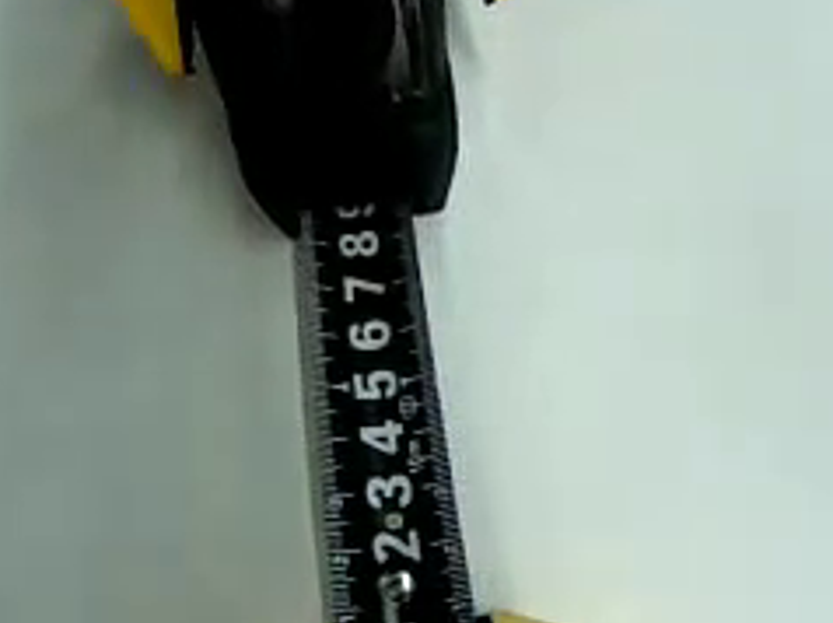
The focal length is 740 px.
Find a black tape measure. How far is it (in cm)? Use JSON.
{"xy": [397, 582], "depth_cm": 11.6}
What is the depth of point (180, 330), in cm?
15.5
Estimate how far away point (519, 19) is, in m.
0.18
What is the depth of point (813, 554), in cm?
12.5
